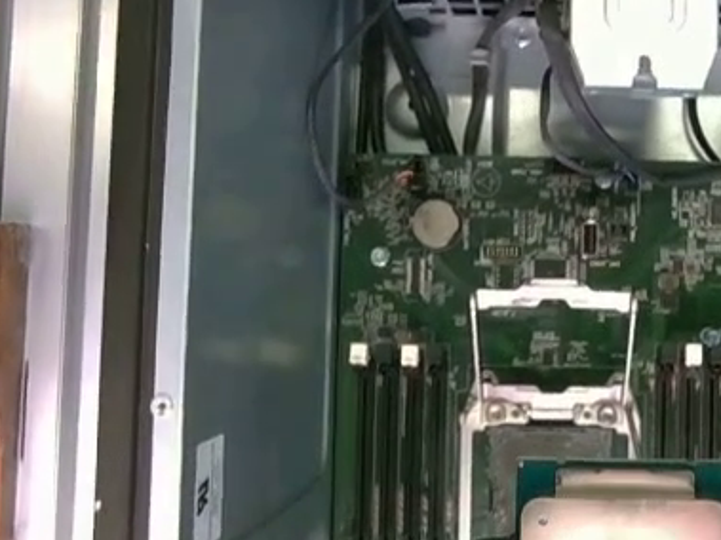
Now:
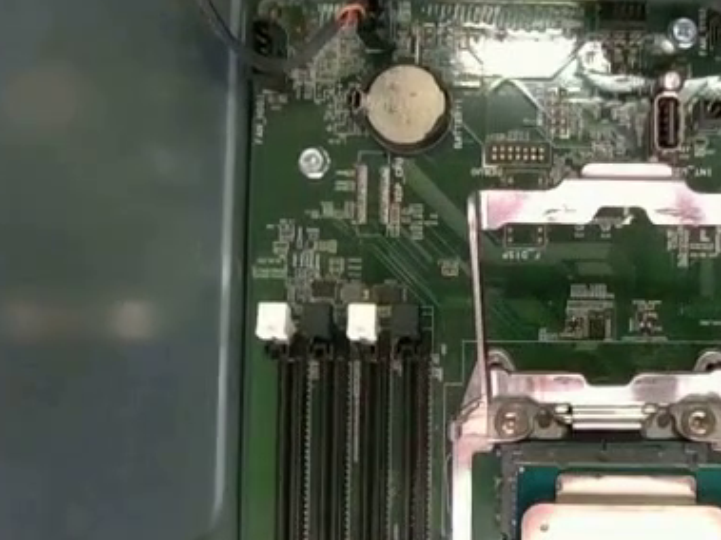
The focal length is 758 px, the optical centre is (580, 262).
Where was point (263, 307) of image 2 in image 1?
[353, 345]
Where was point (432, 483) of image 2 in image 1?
[448, 449]
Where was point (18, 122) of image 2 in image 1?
[260, 271]
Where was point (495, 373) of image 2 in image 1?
[486, 385]
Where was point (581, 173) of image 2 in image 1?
[531, 279]
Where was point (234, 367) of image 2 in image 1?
[332, 379]
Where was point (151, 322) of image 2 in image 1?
[299, 357]
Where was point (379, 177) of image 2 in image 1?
[418, 265]
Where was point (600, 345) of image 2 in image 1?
[550, 368]
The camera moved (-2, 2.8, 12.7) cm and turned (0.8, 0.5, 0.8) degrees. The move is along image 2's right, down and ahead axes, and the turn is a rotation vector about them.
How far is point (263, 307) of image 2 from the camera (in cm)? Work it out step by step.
Match in image 1: (353, 345)
Lens distortion: small
Without the rotation = (353, 345) rotated by (-0.8, -0.5, -0.8) degrees = (347, 359)
Shift in x = 347 − 263 = 84 px
Pixels from centre = 347 − 580 = -233 px
Depth = (focal length × move right − pixels from centre × move ahead) / shift = (758 × (-2) − (-233) × 12.7) / 84 = (-1516 − (-2959.1)) / 84 = 1443.1 / 84 = 17.2 cm
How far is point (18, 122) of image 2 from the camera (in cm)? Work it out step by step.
Match in image 1: (260, 271)
Lens distortion: too large to triangulate
Depth by eye ≈ 11.1 cm
